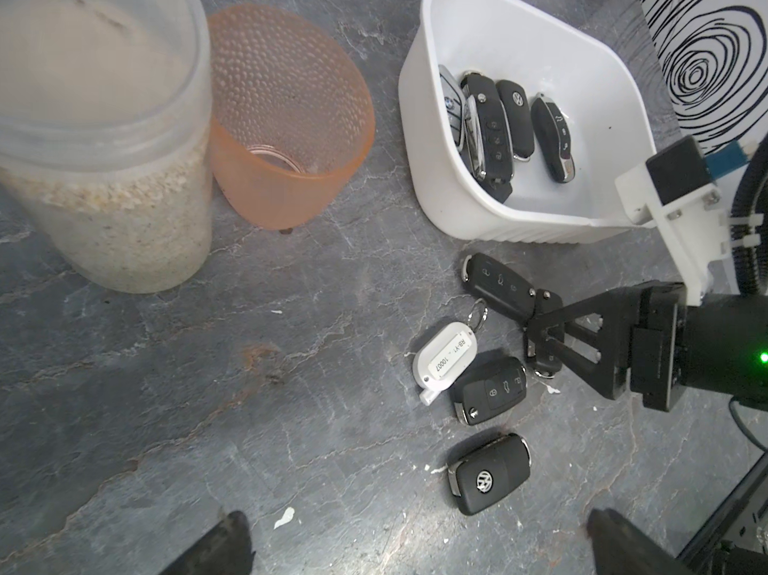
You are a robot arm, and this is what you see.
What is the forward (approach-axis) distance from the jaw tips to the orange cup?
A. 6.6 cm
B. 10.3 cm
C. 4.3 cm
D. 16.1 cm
D
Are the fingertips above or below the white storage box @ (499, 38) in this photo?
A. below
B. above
A
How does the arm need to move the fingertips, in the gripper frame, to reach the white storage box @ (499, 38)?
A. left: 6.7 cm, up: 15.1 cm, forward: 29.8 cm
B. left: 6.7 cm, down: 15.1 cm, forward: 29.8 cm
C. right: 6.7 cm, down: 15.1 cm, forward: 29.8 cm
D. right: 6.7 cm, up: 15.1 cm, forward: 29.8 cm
D
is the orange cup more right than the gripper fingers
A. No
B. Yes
A
